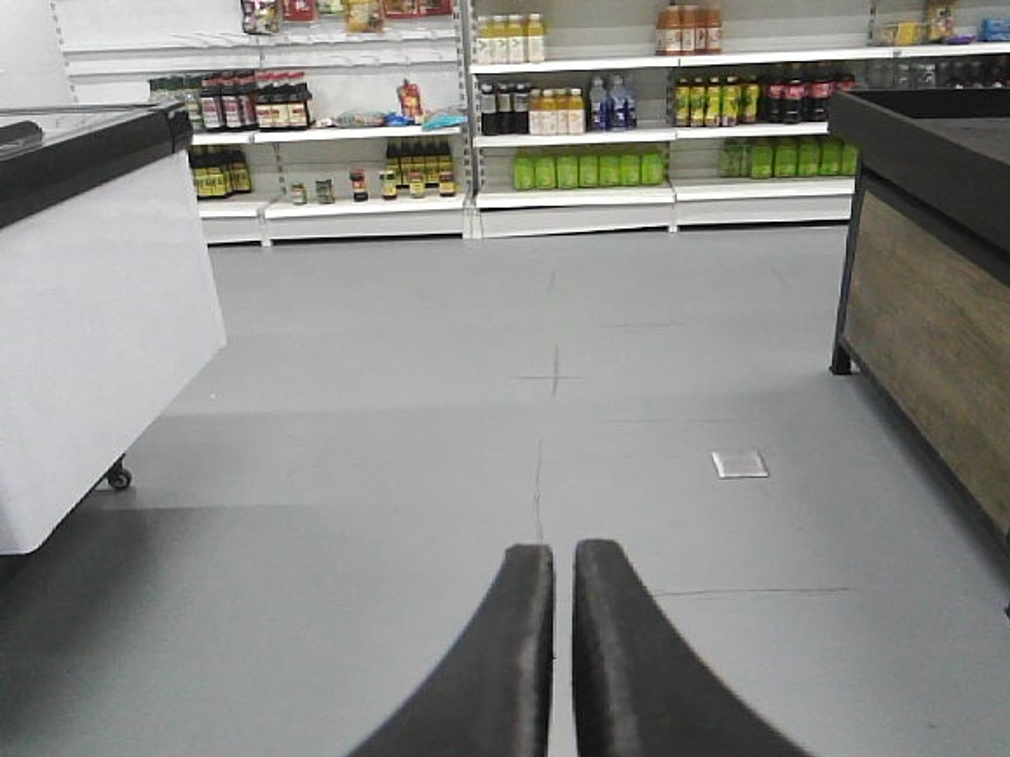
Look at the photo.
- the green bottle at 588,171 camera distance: 401.6 cm
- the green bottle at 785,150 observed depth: 400.1 cm
